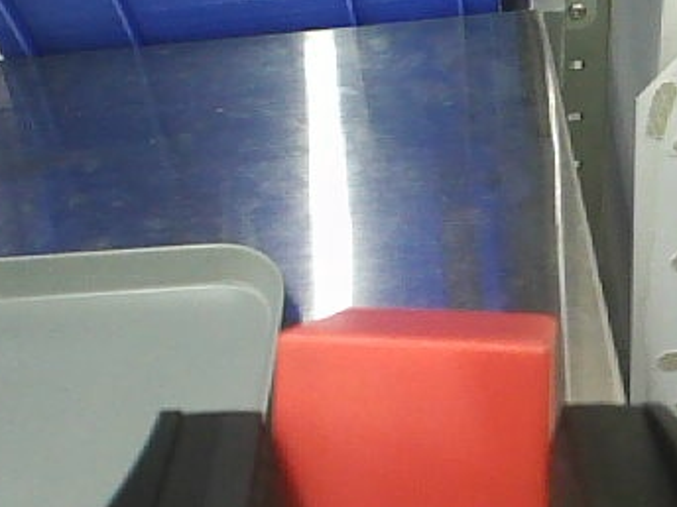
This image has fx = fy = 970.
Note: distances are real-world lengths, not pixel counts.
d(the spot at (164, 337), the spot at (481, 91)):
21.3 cm
distant one of the spot at (628, 476), the spot at (481, 91):
the spot at (481, 91)
depth reading for the spot at (378, 2):
59.9 cm
more distant: the spot at (485, 63) or the spot at (164, 337):
the spot at (485, 63)
the spot at (329, 34) camera range:
57.2 cm
measured depth of the spot at (79, 89):
57.5 cm
3D distance between the spot at (628, 476) and the spot at (378, 2):
53.2 cm
distance between the spot at (485, 63) and the spot at (329, 34):
10.0 cm
